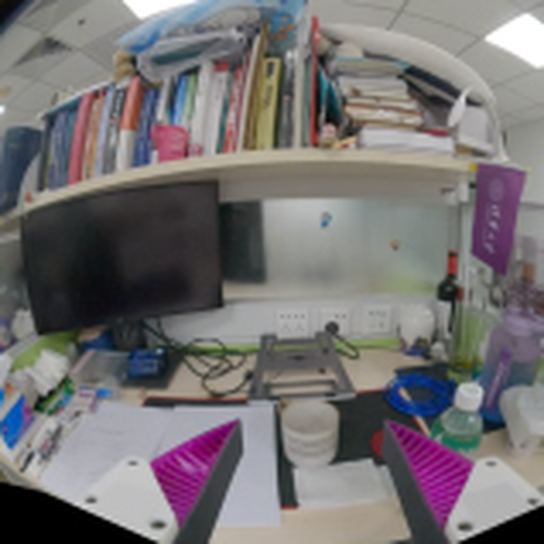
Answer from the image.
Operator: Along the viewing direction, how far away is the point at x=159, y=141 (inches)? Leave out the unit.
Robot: 23.3
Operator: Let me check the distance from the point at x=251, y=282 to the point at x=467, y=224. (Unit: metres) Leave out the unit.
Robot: 0.643
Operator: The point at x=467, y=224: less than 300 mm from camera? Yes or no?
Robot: no
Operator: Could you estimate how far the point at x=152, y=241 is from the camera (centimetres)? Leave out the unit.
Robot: 70.8
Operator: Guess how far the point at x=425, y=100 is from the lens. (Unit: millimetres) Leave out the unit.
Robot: 573
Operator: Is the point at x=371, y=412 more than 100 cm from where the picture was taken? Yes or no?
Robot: no
